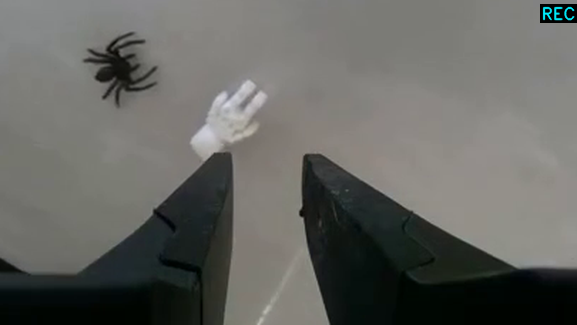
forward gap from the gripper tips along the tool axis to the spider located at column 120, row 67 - 8.7 cm
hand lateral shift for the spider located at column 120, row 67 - Left by 5.8 cm
